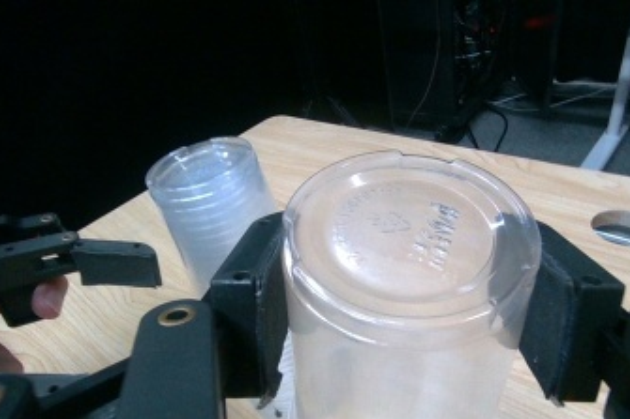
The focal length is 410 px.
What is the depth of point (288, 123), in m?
0.68
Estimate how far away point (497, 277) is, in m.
0.07
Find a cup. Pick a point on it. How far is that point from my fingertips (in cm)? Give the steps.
Where the fingertips would meet: pixel (387, 248), depth ≈ 11.2 cm
Cup: pixel (412, 245), depth ≈ 8.0 cm
Forward = object depth - fingertip depth = 8.0 - 11.2 = -3.2 cm
Right of the fingertips ≈ 0.3 cm
Down from the fingertips ≈ -0.3 cm
Distance = √(forward² + right² + down²) = √((-3.2)² + 0.3² + (-0.3)²) = 3.2 cm
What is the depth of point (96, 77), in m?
1.05
